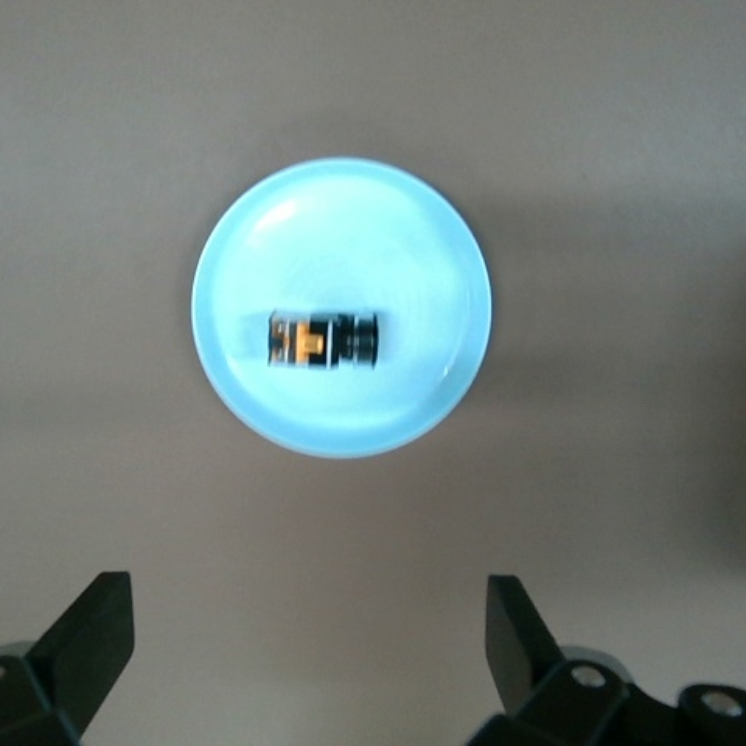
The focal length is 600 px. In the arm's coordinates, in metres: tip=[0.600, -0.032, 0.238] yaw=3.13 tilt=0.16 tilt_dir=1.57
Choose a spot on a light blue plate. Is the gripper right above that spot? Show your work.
Light blue plate: pixel (333, 233)
Where the gripper would land: (330, 384)
Error right in the picture: about 0.005 m
Error up in the picture: about 0.097 m
Picture right, in the arm's axes = (cos(yaw), sin(yaw)) = (cos(3.13), sin(3.13)) = (-1.000, 0.012)
Picture up, in the arm's axes = (-sin(yaw), cos(yaw)) = (-0.012, -1.000)
Move = error right * picture right + error up * picture up = 0.005 * (-1.000, 0.012) + 0.097 * (-0.012, -1.000) = (-0.006, -0.097) m
Goal = tip + move = (0.600, -0.032) + (-0.006, -0.097) = (0.594, -0.129) m
Length of the move = sqrt((-0.006)^2 + (-0.097)^2) = 0.097 m
Lined up (within 0.02 m)? 0.097 >= 0.02, so no
